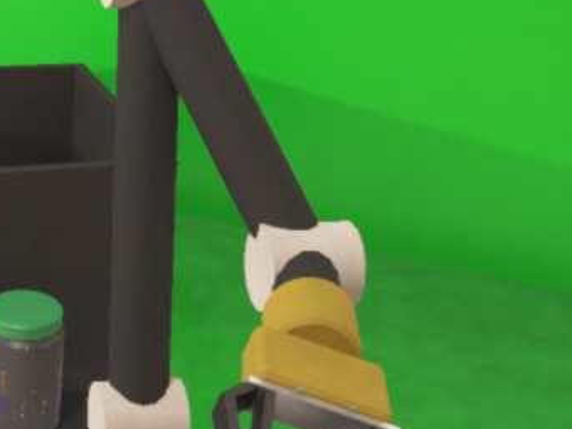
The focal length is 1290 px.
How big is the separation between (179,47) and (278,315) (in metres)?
0.222

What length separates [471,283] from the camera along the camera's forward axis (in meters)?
1.581

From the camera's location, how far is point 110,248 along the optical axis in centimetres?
123.8

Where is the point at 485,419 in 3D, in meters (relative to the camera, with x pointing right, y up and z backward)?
(0.193, -0.200, -1.306)

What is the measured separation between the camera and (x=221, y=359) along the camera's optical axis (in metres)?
1.341

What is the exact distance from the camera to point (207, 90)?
932 millimetres

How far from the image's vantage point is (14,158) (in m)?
1.470

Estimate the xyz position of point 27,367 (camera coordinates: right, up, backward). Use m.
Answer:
(-0.225, -0.134, -1.122)

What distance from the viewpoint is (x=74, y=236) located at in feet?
3.989

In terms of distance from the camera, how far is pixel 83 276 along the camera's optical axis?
1.239 metres

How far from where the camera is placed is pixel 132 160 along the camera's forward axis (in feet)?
3.190
